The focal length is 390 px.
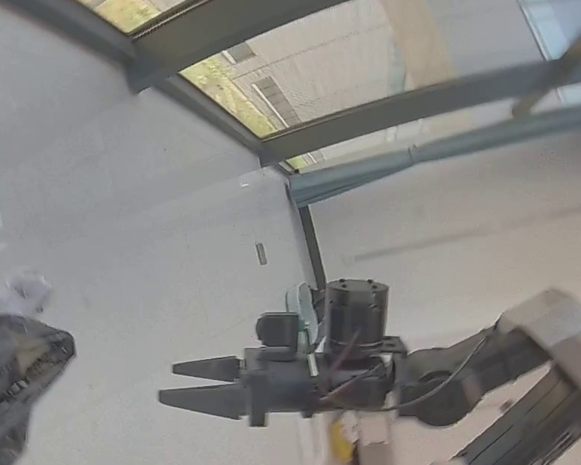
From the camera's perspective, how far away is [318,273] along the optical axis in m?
3.277

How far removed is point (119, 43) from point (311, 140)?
1.425m

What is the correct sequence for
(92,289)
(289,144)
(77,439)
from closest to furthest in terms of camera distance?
(77,439), (92,289), (289,144)

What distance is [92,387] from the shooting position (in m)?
0.693

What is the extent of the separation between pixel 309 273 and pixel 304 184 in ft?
2.402

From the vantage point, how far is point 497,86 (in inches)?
84.39

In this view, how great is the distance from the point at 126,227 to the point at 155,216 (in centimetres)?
18.6

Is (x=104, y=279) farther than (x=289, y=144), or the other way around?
(x=289, y=144)

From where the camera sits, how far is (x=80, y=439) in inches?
23.93

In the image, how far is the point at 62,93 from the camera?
887mm

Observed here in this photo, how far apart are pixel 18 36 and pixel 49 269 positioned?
0.595m

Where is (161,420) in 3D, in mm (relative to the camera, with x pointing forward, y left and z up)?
(889, 319, -480)

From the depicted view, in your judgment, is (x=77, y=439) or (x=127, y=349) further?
(x=127, y=349)

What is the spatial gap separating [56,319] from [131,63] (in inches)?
33.29

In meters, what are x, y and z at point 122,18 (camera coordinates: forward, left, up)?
(1.043, 0.451, 0.654)

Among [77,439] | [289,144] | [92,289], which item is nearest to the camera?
[77,439]

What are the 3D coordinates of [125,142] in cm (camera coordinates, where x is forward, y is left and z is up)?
(113.7, 48.7, 29.2)

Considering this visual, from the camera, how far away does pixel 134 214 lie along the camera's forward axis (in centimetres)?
107.0

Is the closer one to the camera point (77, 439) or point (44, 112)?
point (77, 439)

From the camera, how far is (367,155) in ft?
9.544

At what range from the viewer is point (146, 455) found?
2.556 feet

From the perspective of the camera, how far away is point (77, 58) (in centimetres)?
100.6

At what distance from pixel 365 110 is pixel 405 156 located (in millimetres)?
743
